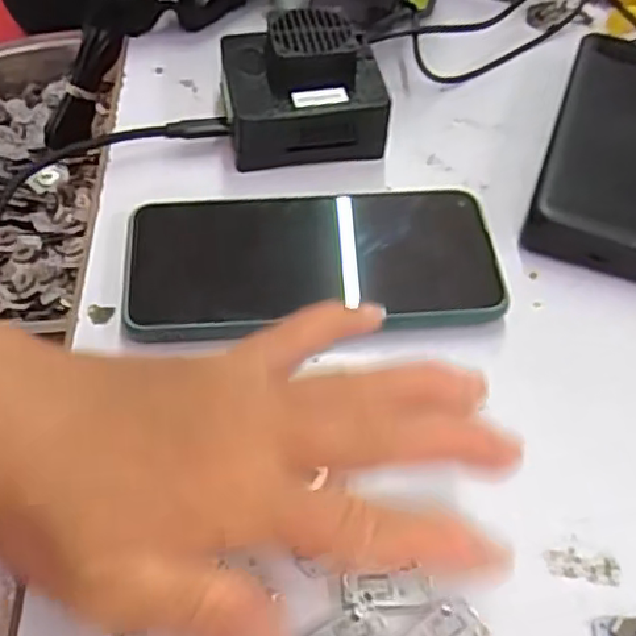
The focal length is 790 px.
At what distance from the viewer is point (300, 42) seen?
39.2 centimetres

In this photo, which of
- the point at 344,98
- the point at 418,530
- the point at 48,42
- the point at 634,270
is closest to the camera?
the point at 418,530

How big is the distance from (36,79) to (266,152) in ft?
1.756

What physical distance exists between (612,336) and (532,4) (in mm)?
245

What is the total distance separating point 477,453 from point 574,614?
0.076 meters

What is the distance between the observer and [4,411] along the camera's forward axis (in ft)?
0.717

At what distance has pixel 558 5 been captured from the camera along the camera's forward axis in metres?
0.495

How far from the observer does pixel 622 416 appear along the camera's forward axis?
1.046 feet

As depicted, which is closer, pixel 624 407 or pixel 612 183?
pixel 624 407

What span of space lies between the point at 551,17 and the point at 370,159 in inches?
6.94

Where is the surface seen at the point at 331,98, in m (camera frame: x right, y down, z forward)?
(0.006, -0.107, 0.388)

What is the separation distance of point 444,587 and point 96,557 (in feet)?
0.400

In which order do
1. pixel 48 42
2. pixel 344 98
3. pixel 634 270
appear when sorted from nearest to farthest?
pixel 634 270 → pixel 344 98 → pixel 48 42

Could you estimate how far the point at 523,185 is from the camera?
0.403 metres

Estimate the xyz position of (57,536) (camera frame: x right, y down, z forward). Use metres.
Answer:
(-0.067, 0.056, 0.200)

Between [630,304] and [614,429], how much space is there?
0.067m

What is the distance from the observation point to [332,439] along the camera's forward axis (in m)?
0.230

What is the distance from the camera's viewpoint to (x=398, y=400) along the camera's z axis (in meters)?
0.242

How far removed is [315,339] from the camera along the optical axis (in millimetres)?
274

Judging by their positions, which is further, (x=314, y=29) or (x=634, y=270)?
(x=314, y=29)

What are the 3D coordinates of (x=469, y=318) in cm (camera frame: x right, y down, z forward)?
(6.3, 0.0, 33.4)

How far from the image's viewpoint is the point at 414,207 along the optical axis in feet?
1.215

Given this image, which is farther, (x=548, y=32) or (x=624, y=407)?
(x=548, y=32)
